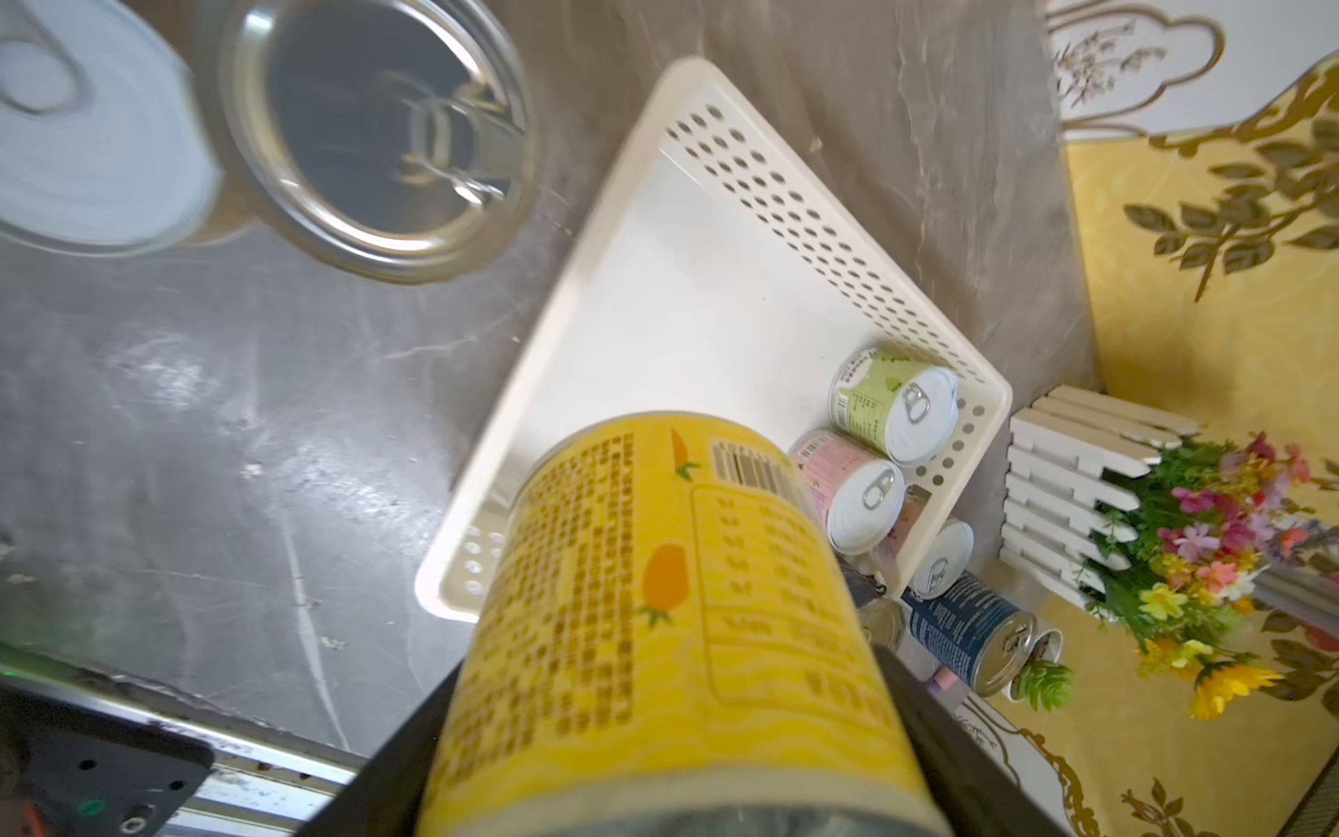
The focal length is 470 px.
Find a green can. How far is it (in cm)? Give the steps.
Location: (890, 396)
Endpoints: (830, 387), (955, 426)
Size in pixels = sqrt((955 - 830)**2 + (426 - 387)**2) = 131 px
Actual size ~ 9.9 cm
Distance = focal length * actual size / size in pixels = 470 * 9.9 / 131 = 35.5 cm
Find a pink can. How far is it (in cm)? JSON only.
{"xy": [858, 483], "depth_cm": 34.6}
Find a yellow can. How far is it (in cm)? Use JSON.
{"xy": [671, 681], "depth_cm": 5.3}
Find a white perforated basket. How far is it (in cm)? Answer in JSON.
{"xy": [727, 283], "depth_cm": 31.7}
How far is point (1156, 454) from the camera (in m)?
0.418
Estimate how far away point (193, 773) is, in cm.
25.7
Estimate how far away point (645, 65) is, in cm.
25.7
